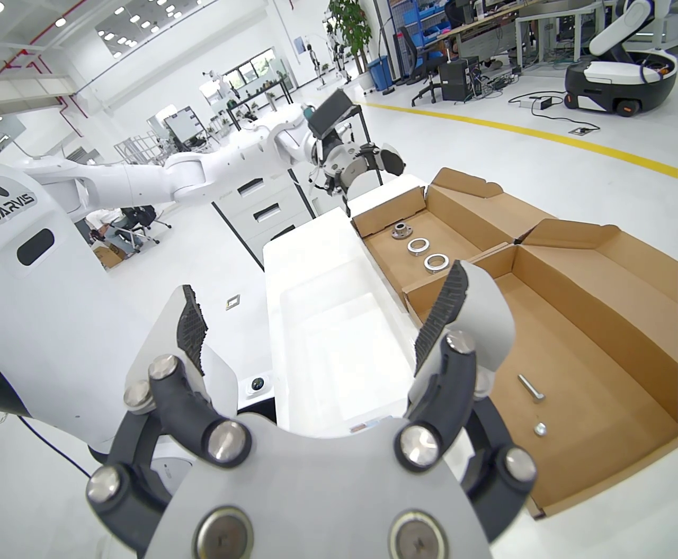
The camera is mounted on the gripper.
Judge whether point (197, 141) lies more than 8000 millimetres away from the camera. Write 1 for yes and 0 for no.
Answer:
0
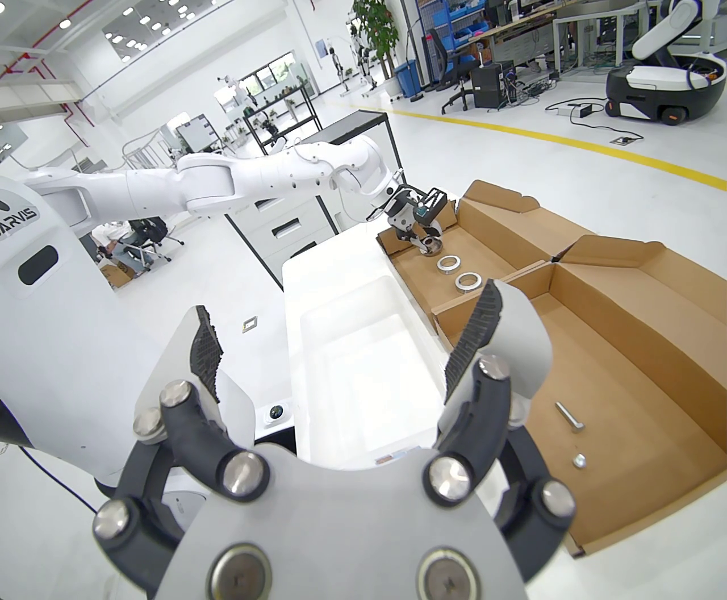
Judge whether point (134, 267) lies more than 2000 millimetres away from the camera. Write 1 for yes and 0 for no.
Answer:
1
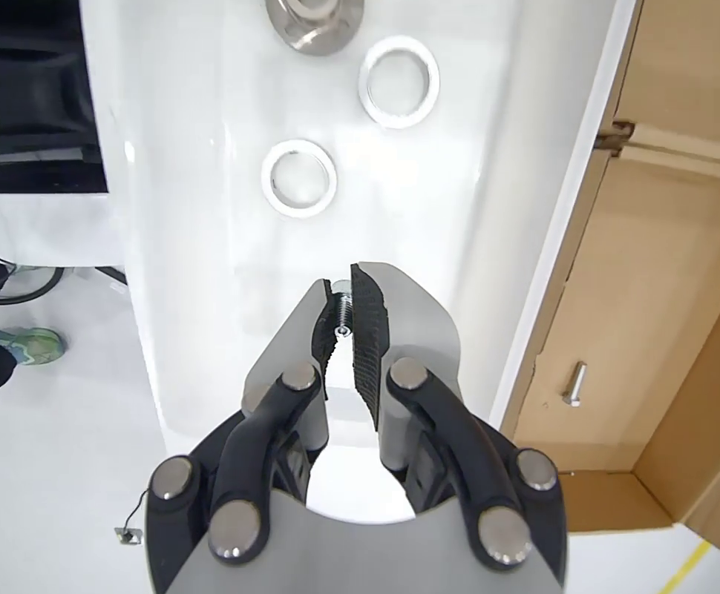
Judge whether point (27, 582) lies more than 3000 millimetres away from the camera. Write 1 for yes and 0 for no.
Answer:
0
